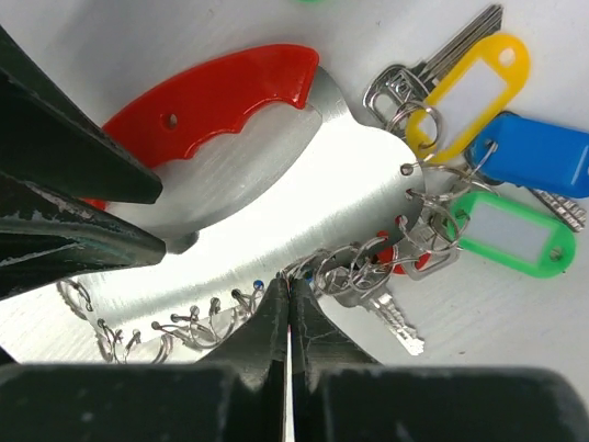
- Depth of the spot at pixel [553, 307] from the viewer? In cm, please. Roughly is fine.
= 16
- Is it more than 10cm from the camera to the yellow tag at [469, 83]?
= Yes.
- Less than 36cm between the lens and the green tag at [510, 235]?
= Yes.
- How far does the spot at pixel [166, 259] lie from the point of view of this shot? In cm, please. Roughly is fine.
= 18
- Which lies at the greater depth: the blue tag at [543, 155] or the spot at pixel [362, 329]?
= spot at pixel [362, 329]
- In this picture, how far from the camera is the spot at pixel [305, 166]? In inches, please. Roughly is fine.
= 6
